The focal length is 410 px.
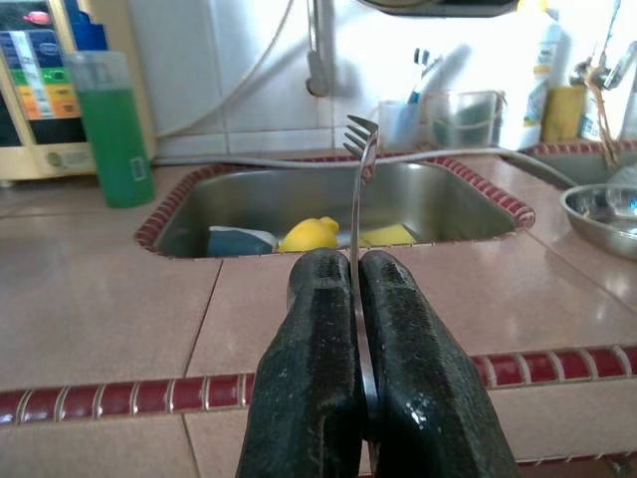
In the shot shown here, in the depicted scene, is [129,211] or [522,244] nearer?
[522,244]

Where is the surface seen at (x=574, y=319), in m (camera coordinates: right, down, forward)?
(0.167, 0.054, 0.262)

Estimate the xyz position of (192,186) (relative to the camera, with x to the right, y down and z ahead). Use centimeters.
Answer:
(-18.9, -7.4, 59.1)

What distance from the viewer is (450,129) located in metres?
0.628

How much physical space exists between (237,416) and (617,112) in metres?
0.786

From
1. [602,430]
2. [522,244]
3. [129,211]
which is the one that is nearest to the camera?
[602,430]

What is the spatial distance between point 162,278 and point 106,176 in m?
0.213

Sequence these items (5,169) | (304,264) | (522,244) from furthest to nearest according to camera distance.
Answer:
(5,169) > (522,244) > (304,264)

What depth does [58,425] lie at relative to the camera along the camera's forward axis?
216 mm

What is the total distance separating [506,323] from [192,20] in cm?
63.6

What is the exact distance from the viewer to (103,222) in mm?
449

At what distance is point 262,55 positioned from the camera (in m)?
0.631

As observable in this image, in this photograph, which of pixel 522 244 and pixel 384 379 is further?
pixel 522 244

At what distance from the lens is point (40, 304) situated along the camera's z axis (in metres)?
0.303

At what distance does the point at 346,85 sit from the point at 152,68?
0.323 metres

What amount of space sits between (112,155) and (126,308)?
241 mm

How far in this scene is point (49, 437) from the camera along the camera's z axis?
0.719 ft

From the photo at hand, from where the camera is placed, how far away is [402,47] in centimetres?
67.6

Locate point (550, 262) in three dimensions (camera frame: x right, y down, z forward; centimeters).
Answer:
(19.0, 2.1, 33.1)

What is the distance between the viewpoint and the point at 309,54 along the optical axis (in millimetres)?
605

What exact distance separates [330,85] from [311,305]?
678mm

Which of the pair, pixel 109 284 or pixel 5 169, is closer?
pixel 109 284

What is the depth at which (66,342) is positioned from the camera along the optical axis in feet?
0.858
